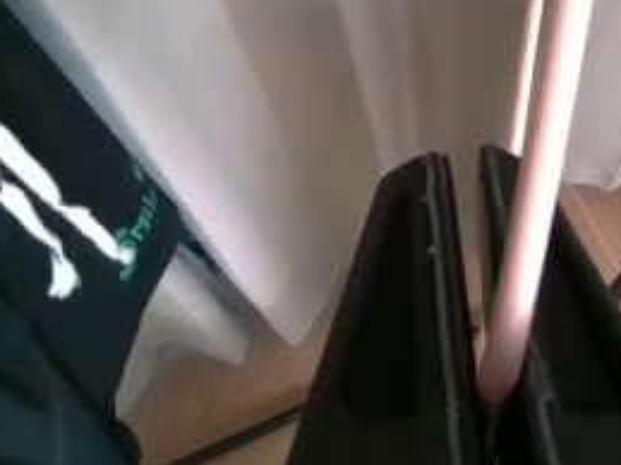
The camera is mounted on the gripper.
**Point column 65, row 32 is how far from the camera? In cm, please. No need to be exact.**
45 cm.

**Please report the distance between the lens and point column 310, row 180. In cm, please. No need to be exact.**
90 cm.

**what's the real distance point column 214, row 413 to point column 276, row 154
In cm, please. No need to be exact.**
56 cm.

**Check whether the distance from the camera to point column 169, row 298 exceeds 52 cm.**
Yes.

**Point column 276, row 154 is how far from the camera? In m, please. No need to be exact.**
0.80 m.

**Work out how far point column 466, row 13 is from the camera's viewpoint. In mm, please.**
706 mm.

